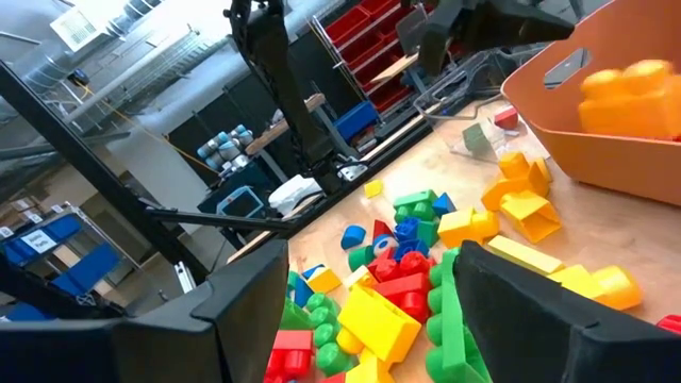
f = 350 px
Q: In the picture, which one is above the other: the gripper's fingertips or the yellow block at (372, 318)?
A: The gripper's fingertips appear above the yellow block at (372, 318) in the picture.
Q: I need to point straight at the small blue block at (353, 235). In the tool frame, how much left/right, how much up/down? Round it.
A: It's 1 centimetre right and 20 centimetres down.
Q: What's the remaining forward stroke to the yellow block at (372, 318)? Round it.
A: About 15 centimetres along the axis.
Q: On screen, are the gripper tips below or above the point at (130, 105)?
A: The gripper tips appear below the point at (130, 105) in the photo.
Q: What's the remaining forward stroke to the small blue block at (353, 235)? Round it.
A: About 39 centimetres along the axis.
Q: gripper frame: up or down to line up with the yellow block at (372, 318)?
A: The gripper should go down.
